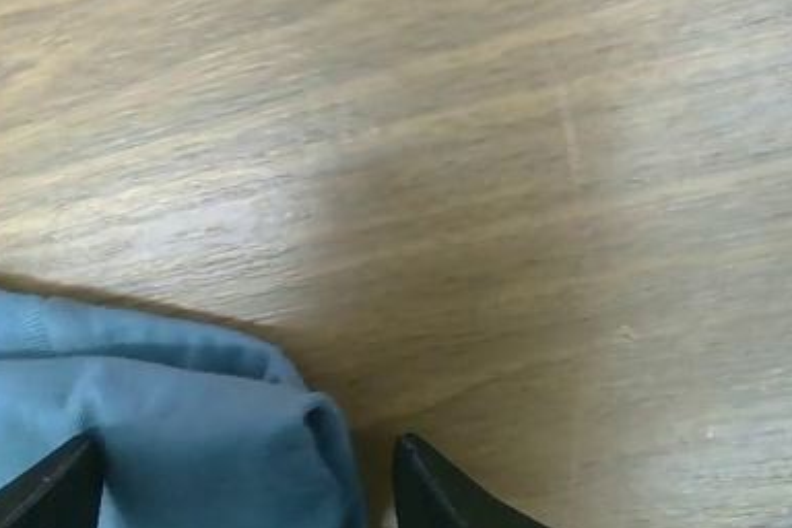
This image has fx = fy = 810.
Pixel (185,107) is 0 mm above the table.
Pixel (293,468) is 19 mm above the table.
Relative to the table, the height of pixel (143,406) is 21 mm.
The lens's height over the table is 142 mm.
